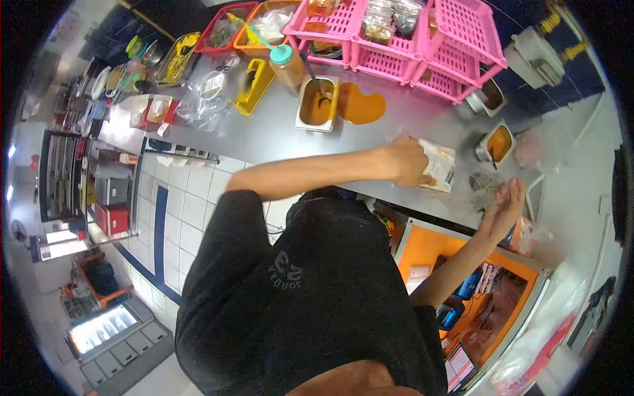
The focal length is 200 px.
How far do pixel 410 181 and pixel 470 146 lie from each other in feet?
1.611

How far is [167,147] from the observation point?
3.532 feet

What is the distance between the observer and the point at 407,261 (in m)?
0.604

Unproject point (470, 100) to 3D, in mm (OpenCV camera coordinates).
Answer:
(549, -347, 516)

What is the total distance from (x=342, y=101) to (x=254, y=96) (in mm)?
298

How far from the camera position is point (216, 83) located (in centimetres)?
59.2

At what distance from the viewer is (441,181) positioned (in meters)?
0.415

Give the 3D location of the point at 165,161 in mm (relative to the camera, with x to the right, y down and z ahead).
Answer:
(-1059, -246, 1109)

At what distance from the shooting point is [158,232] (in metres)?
1.737

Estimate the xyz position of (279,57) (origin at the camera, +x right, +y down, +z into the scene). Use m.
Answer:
(-0.096, -0.347, 0.415)

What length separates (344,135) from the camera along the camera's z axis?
0.633 m

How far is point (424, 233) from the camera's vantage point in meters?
0.595

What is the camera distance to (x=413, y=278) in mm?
591

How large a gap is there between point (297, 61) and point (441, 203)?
23.65 inches

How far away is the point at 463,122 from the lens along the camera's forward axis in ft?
1.885

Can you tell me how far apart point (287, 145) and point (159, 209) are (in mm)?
1950
